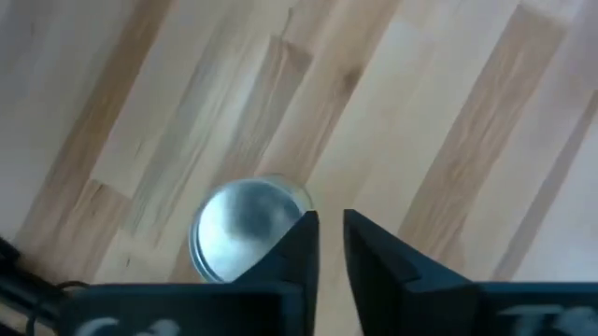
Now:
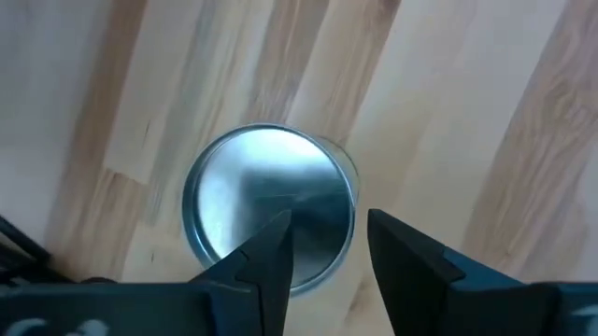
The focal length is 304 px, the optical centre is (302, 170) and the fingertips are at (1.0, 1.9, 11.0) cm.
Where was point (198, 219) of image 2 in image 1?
[198, 238]
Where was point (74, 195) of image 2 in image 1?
[55, 201]
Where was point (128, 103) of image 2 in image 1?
[123, 125]
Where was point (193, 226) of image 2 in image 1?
[195, 242]
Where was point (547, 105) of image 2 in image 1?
[447, 172]
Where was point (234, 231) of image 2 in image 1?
[225, 249]
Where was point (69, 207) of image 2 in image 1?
[48, 211]
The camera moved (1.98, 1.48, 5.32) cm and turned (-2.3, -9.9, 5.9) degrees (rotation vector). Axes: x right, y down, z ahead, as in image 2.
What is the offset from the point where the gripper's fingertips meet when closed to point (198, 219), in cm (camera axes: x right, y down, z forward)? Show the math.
Match in image 1: (198, 238)
Lens distortion: small
Without the rotation = (198, 238) rotated by (2.3, 9.9, -5.9) degrees = (261, 230)
Parallax in x = 261 - 198 = 63 px
Pixels from centre = 261 - 302 = -41 px
Depth = (focal length * move right - pixels from centre * move ahead) / parallax = (304 * 1.98 - (-41) * 5.32) / 63 = (601.92 - (-218.12)) / 63 = 820.04 / 63 = 13.0 cm
Right of the camera = (x - centre x) * depth / focal length = (198 - 302) * 13.0 / 304 = -4.4 cm
Down from the camera = (y - centre y) * depth / focal length = (219 - 170) * 13.0 / 304 = 2.1 cm
Offset = (right, down, depth) - fingertips = (-4.4, 2.1, 13.0) - (1.0, 1.9, 11.0) = (-5.4, 0.2, 2.0) cm
Between the fingers? no
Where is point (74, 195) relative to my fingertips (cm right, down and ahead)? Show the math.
Match in image 1: (55, 201)
Lens distortion: small
Without the rotation = (55, 201) rotated by (2.3, 9.9, -5.9) degrees = (136, 206)
Parallax in x = 136 - 74 = 62 px
Pixels from centre = 136 - 302 = -166 px
Depth = (focal length * move right - pixels from centre * move ahead) / parallax = (304 * 1.98 - (-166) * 5.32) / 62 = (601.92 - (-883.12)) / 62 = 1485.04 / 62 = 24.0 cm
Right of the camera ≈ -18.3 cm
Down from the camera ≈ 2.0 cm
Offset = (right, down, depth) - fingertips = (-18.3, 2.0, 24.0) - (1.0, 1.9, 11.0) = (-19.3, 0.1, 13.0) cm
Between the fingers? no
